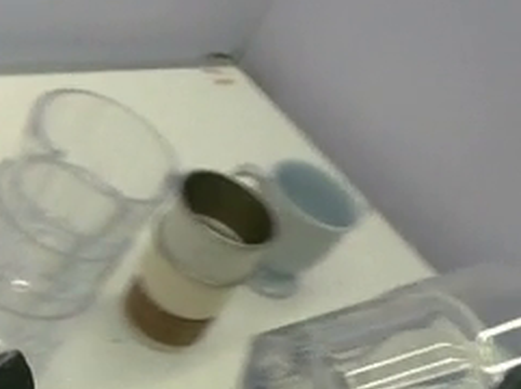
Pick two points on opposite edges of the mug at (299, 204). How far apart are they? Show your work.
Actual span: about 9.2 cm
Opposite edges: (294, 160), (308, 267)
Apparent span = sqrt((308 - 294)^2 + (267 - 160)^2) = 108 px
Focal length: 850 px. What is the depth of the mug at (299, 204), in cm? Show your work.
Depth = focal length * actual span / apparent span = 850 * 9.2 / 108 = 72.4 cm
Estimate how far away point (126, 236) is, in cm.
45.6
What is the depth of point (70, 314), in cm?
48.3
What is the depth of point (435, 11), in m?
0.905
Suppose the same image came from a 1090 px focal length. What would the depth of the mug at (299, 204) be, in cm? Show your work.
Depth = focal length * actual span / apparent span = 1090 * 9.2 / 108 = 92.9 cm
